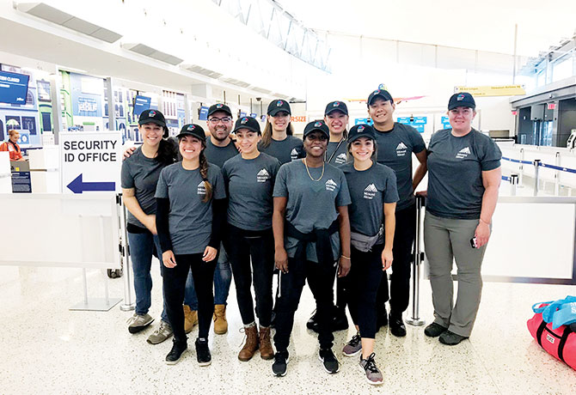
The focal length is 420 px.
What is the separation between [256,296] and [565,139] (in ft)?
63.0

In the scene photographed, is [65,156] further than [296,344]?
Yes

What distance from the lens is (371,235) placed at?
2.50 m

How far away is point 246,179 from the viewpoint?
2553mm

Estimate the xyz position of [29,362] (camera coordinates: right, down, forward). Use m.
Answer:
(-1.67, 1.07, 2.72)

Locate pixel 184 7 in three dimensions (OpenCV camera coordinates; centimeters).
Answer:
(-261, -480, 1063)

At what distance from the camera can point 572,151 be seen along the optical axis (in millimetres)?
8133

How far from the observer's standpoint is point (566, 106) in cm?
1672

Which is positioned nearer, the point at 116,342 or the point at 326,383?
the point at 326,383

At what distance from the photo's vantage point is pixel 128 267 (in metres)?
3.61

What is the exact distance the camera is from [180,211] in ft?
8.30

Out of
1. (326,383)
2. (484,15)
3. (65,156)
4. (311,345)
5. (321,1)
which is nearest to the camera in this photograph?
(326,383)

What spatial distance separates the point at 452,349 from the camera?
2836 millimetres

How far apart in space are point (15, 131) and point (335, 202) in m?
8.27

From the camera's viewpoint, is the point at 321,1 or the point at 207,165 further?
the point at 321,1

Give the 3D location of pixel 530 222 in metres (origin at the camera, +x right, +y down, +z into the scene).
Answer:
(1.84, 0.19, 3.20)

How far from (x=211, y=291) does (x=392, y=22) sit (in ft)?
48.8

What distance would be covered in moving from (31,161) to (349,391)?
18.1 feet

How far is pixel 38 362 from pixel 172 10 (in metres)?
10.5

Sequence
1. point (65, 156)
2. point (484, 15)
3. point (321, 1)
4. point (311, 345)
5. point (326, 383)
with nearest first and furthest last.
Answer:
1. point (326, 383)
2. point (311, 345)
3. point (65, 156)
4. point (484, 15)
5. point (321, 1)

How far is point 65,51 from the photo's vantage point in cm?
896

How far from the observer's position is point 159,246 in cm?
288

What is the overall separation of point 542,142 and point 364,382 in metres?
22.0
